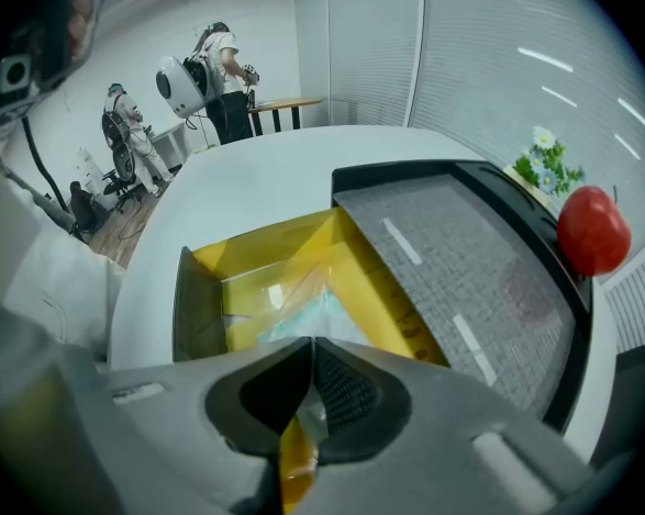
- I'd like the distance from the camera to the open yellow drawer at (x=259, y=250).
A. 8.7 cm
B. 13.0 cm
C. 5.8 cm
D. 19.4 cm
- B
- So how much further back is the surface at (x=252, y=179) than the surface at (x=435, y=275), then?
A. 17.7 cm
B. 36.1 cm
C. 8.7 cm
- A
- What is the depth value of the surface at (x=352, y=177)?
A. 5.3 cm
B. 11.4 cm
- B
- How far away from the viewer does the surface at (x=356, y=197) sit?
A. 11.6 cm
B. 18.2 cm
C. 28.6 cm
D. 7.4 cm
- A
